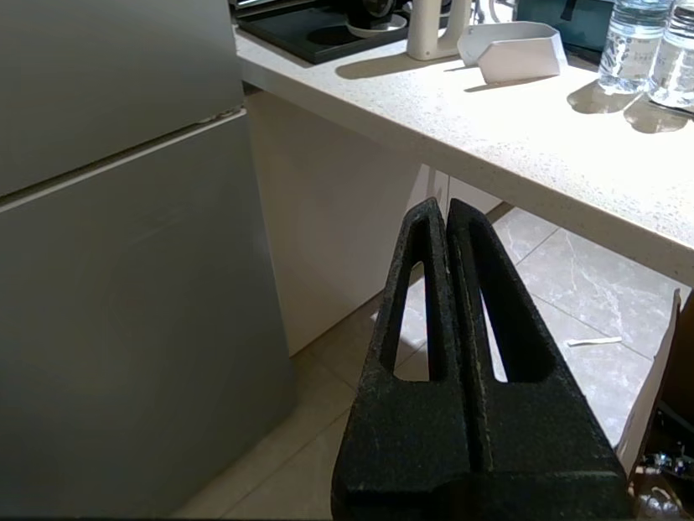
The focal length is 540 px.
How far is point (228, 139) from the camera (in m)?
0.789
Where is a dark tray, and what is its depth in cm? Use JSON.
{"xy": [301, 28], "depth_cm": 88.1}
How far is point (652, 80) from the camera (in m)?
0.694
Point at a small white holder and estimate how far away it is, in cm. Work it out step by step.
Position in the image: (514, 50)
Edges: (461, 56), (562, 47)
Apparent size = √((562 - 461)² + (56 - 47)²) = 101 px
Physical size ≈ 13.8 cm
Distance from the camera = focal length × physical size / apparent size = 540 × 13.8 / 101 = 73.8 cm
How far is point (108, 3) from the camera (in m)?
0.597
